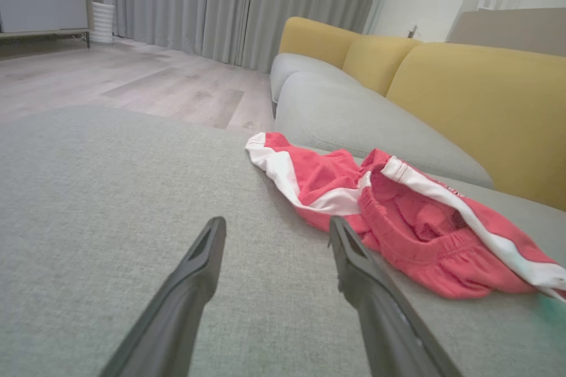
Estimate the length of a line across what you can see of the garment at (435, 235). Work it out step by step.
Physical size ≈ 32.5 cm
Opposite edges: (253, 136), (534, 289)
Size in pixels = √((534 − 253)² + (289 − 136)²) = 320 px
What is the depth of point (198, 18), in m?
3.060
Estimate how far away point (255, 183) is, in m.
0.273
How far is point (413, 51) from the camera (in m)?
1.373
